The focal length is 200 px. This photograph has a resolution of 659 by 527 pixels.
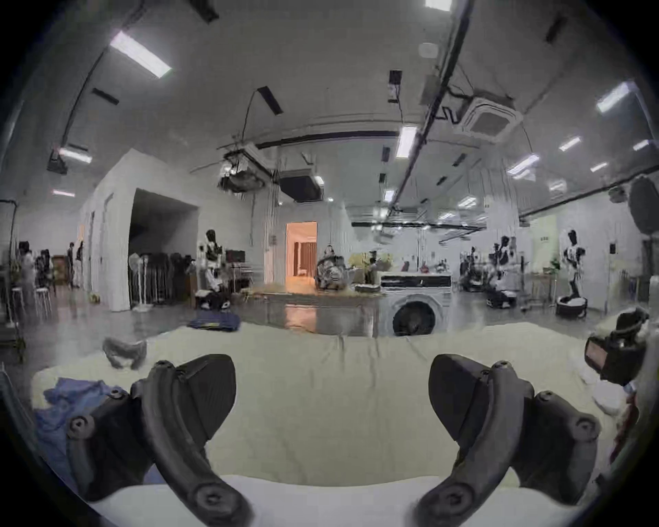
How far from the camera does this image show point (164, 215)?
442.6 centimetres

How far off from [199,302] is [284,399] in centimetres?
369.2

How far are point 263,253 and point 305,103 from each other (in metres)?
4.668

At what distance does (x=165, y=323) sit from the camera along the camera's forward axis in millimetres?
2261

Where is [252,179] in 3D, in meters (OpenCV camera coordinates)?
(-2.313, -2.532, 5.196)

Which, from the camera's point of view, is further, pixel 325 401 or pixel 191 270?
pixel 191 270

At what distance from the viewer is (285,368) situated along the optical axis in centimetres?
58.0

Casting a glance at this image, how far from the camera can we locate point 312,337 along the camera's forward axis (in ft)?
2.946

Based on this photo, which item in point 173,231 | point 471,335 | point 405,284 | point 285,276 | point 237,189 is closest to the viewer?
point 471,335

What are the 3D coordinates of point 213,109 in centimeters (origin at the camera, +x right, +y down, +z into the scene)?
(-325.3, -431.4, 368.2)

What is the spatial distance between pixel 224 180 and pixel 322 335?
6.043 m

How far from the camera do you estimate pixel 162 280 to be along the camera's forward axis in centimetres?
350.8

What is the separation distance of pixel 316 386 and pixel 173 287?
4915mm

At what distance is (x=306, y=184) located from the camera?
5395mm

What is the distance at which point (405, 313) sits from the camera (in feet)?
4.598

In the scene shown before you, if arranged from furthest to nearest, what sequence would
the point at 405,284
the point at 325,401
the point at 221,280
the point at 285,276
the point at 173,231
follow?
the point at 285,276
the point at 173,231
the point at 221,280
the point at 405,284
the point at 325,401

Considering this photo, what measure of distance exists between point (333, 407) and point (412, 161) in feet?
18.037

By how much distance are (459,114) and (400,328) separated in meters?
3.620

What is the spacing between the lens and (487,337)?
2.280 ft

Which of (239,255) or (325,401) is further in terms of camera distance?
(239,255)

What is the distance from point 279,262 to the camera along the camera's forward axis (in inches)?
265.92

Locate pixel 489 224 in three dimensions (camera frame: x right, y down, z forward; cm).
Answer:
(550.7, -135.3, 519.8)

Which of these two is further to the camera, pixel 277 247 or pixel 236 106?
pixel 277 247
